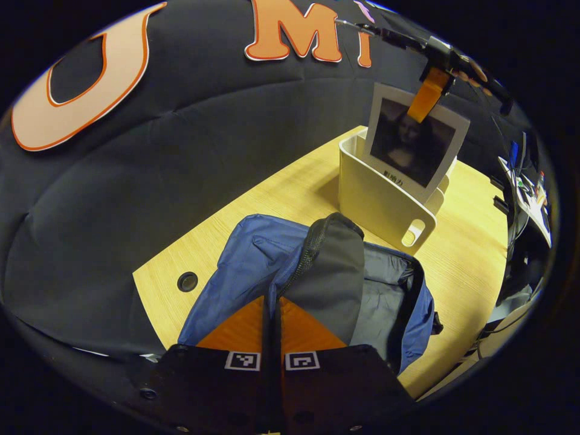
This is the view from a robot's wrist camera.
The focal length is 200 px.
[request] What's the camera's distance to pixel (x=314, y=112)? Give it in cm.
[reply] roughly 52.5 centimeters
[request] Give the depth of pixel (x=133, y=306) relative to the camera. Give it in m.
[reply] roughly 0.360 meters
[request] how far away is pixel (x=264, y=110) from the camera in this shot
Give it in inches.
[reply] roughly 15.6 inches
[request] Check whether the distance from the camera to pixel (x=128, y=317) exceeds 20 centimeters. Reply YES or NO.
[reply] YES
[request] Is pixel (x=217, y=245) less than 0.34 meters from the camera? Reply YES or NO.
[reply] NO
